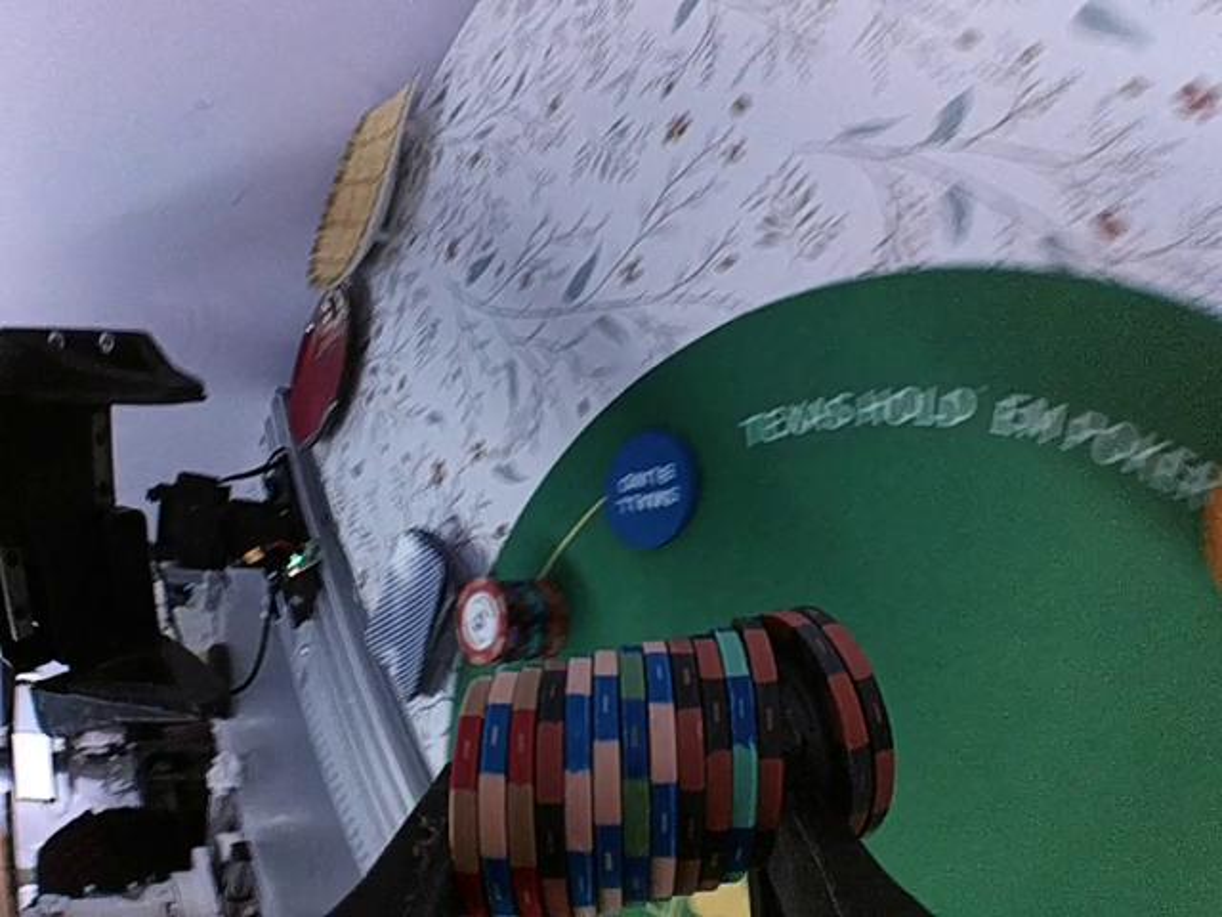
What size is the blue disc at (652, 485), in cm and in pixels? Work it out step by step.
True span ~ 4.7 cm
Edge pixels: (652, 432), (652, 547)
Span in pixels = 547 - 432 = 115 px
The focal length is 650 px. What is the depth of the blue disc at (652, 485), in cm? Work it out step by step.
Depth = focal length * true span / span in pixels = 650 * 4.7 / 115 = 26.6 cm
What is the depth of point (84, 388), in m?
0.144
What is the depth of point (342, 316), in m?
0.541
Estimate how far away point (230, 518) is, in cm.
53.1
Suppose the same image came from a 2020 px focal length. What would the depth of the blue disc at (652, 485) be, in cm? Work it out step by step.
Depth = focal length * true span / span in pixels = 2020 * 4.7 / 115 = 82.6 cm
